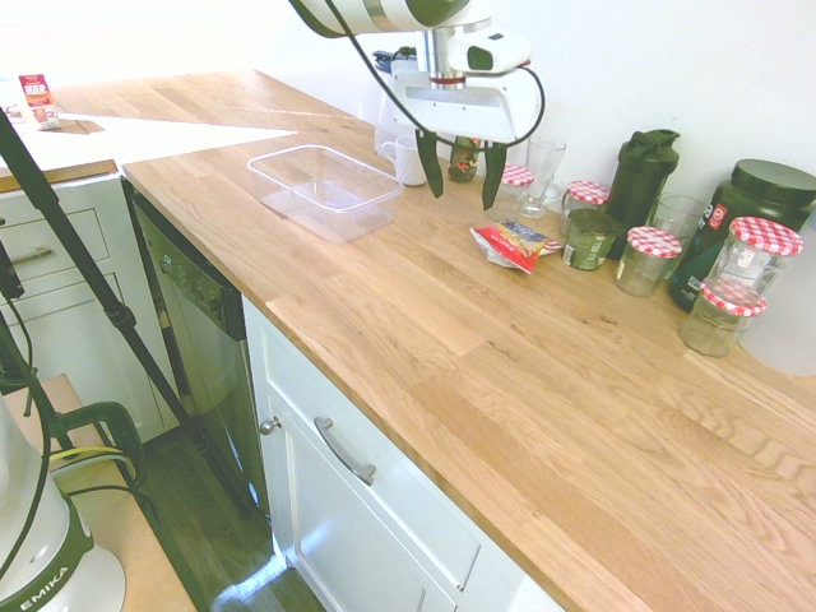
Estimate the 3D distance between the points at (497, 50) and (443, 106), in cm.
10.7
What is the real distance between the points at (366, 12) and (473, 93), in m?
0.157
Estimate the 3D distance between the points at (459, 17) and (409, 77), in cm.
11.5
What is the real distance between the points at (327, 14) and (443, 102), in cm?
17.0
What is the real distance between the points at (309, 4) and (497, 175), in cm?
28.5
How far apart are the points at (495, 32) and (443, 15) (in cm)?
10.8
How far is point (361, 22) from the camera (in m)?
0.493
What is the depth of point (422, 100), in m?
0.628
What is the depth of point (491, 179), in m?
0.626
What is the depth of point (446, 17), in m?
0.471
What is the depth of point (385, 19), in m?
0.476
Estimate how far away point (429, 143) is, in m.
0.666
